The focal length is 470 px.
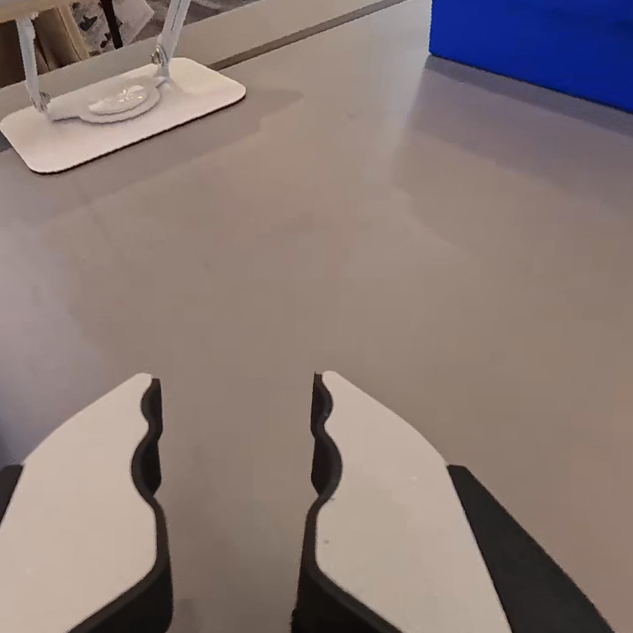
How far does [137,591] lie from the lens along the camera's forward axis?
0.058 meters

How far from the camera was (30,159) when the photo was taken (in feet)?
1.420

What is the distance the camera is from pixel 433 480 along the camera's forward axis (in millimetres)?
89

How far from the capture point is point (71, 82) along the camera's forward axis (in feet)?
1.895

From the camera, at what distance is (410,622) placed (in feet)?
0.196

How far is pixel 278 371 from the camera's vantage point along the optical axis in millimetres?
248

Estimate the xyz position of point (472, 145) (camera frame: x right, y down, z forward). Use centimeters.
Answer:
(11.0, -12.0, 41.8)

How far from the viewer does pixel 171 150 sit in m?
0.440

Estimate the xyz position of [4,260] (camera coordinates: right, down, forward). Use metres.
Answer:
(-0.230, -0.039, 0.326)

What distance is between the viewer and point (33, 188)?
402 mm

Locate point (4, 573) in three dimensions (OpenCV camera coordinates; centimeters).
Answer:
(-4.6, 3.8, 5.7)

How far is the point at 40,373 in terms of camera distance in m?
0.246
